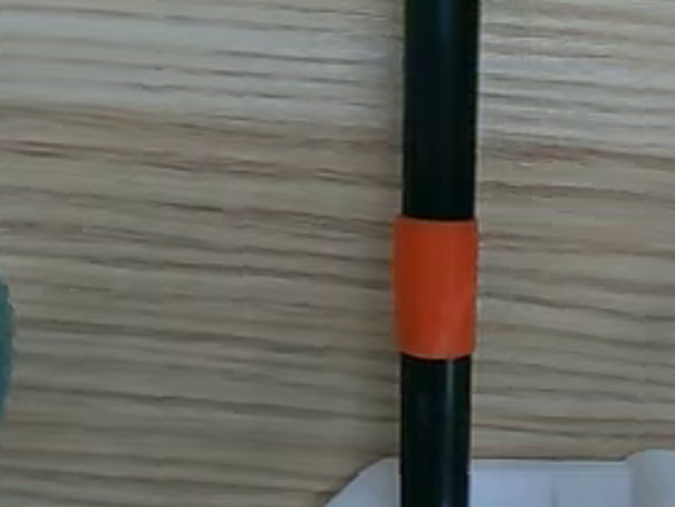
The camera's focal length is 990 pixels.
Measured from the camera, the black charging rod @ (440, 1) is 6 inches away.
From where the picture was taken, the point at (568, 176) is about 7 inches away.
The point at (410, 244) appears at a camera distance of 6 inches.
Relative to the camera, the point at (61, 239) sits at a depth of 7 inches.
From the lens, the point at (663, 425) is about 7 inches away.
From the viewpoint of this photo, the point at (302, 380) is 7 inches away.
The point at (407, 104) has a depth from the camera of 6 inches.
